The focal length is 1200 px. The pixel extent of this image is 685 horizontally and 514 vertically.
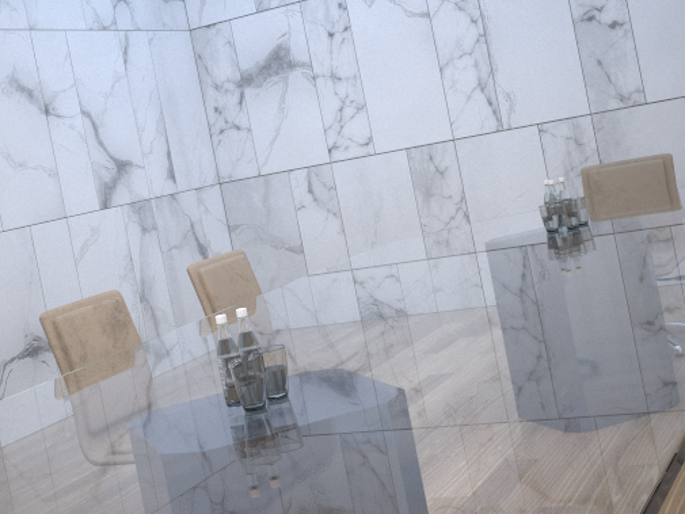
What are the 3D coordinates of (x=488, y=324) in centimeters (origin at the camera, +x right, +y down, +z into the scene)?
(39, 18, 326)

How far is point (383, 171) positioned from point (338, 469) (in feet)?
22.8

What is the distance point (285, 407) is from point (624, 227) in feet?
8.51

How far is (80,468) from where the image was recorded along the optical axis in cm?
248

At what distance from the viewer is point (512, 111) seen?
8497 millimetres

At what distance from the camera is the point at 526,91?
332 inches

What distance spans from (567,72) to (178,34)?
120 inches

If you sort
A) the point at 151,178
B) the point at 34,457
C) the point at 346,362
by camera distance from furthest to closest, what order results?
the point at 151,178
the point at 346,362
the point at 34,457

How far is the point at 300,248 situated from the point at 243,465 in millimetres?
7124

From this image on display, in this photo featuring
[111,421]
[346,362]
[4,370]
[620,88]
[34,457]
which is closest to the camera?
[34,457]

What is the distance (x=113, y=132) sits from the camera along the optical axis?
8.36m

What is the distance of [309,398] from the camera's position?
9.03 feet

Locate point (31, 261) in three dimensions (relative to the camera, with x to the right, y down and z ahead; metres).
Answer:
(-1.93, 0.03, 7.42)

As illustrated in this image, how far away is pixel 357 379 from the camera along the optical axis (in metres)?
2.87

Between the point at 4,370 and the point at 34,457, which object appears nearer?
the point at 34,457

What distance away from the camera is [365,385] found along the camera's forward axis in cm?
277

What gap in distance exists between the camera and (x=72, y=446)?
8.87ft

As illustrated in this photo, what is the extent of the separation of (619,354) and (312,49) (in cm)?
672

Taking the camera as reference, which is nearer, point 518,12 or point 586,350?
point 586,350

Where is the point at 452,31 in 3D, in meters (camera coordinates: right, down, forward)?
(0.79, -1.61, 8.57)

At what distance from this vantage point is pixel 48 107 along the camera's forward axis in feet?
25.4

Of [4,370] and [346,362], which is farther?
[4,370]

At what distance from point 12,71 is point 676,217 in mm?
4394
